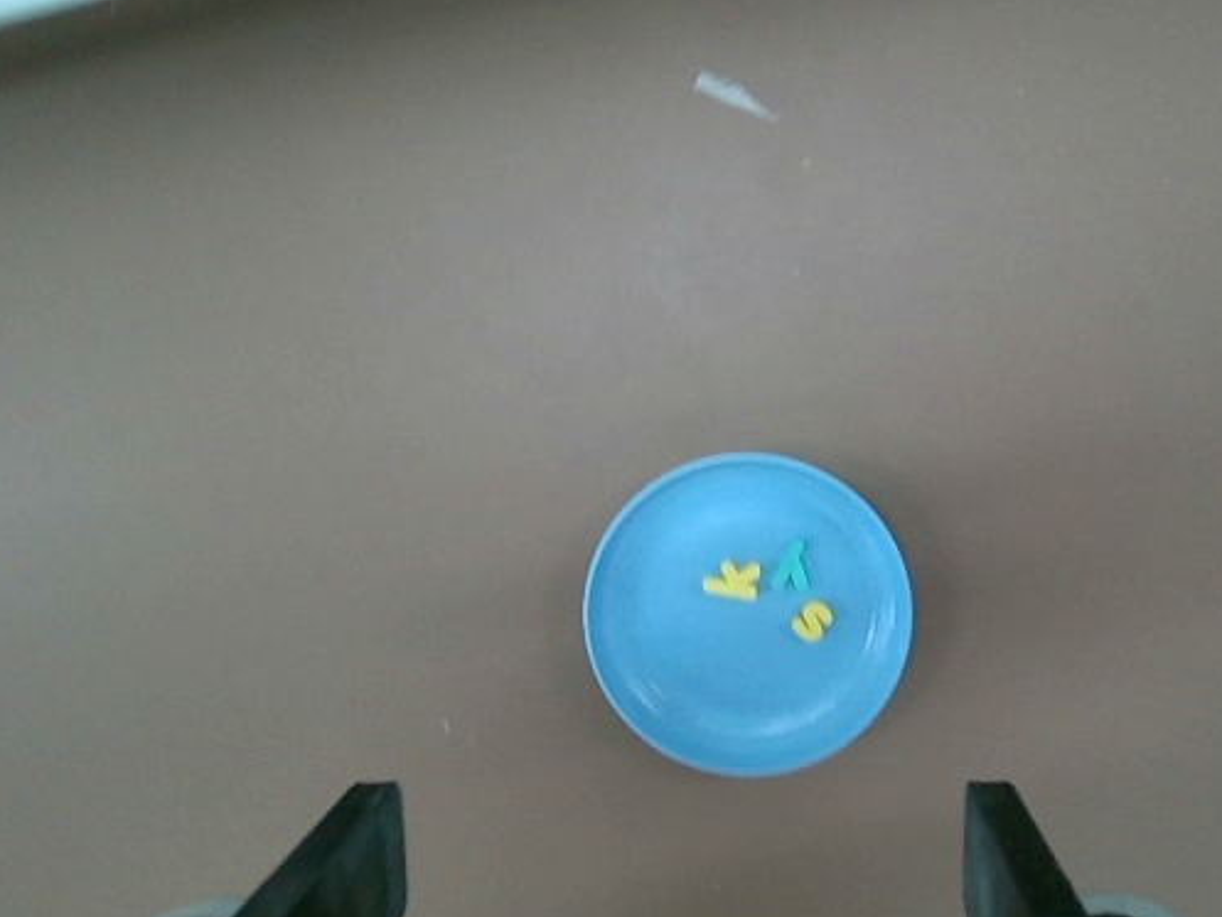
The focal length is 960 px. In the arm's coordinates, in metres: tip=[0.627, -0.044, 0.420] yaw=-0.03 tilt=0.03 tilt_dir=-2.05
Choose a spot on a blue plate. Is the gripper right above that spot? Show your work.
Blue plate: at (667, 667)
Going straight down, the gripper lands at: (739, 470)
Error right in the picture ≈ -0.047 m
Error up in the picture ≈ -0.123 m
Picture right, in the arm's axes = (cos(yaw), sin(yaw)) = (cos(-0.03), sin(-0.03)) = (1.000, -0.030)
Picture up, in the arm's axes = (-sin(yaw), cos(yaw)) = (0.030, 1.000)
Move = error right × picture right + error up × picture up = -0.047 × (1.000, -0.030) + (-0.123) × (0.030, 1.000) = (-0.051, -0.122) m
New position = tip + move = (0.627, -0.044) + (-0.051, -0.122) = (0.576, -0.166) m
Distance to move = √((-0.051)² + (-0.122)²) = 0.132 m
Lined up (within 0.02 m)? 0.132 ≥ 0.02, so no
